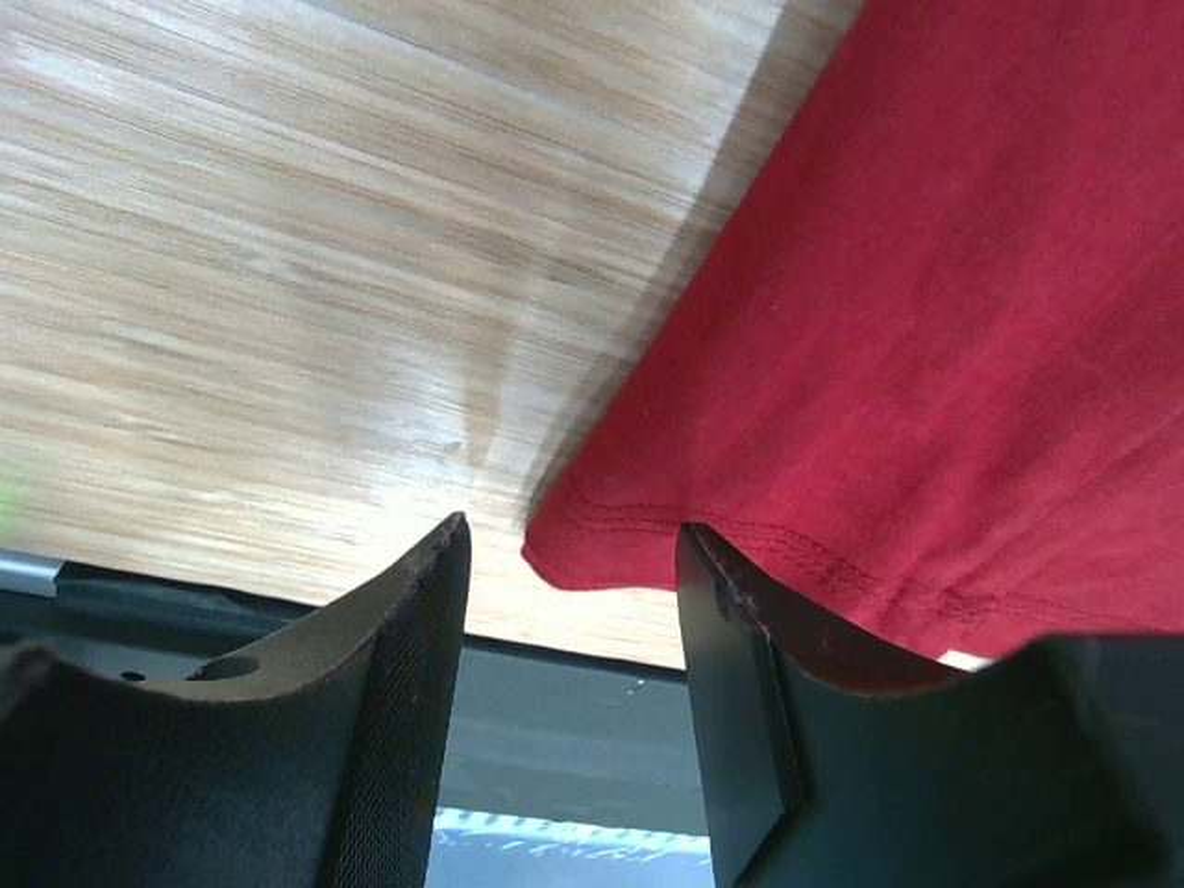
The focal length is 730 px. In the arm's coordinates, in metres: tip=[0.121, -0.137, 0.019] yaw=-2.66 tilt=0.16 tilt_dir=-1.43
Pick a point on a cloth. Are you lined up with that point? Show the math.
Cloth: at (911, 383)
Where the gripper would land: (575, 500)
Error right in the picture ~ 0.065 m
Error up in the picture ~ 0.031 m
Picture right, in the arm's axes = (cos(yaw), sin(yaw)) = (cos(-2.66), sin(-2.66)) = (-0.886, -0.463)
Picture up, in the arm's axes = (-sin(yaw), cos(yaw)) = (0.463, -0.886)
Move = error right * picture right + error up * picture up = 0.065 * (-0.886, -0.463) + 0.031 * (0.463, -0.886) = (-0.043, -0.058) m
New position = tip + move = (0.121, -0.137) + (-0.043, -0.058) = (0.078, -0.195) m
Distance to move = sqrt((-0.043)**2 + (-0.058)**2) = 0.072 m
Lined up (within 0.02 m)? 0.072 >= 0.02, so no
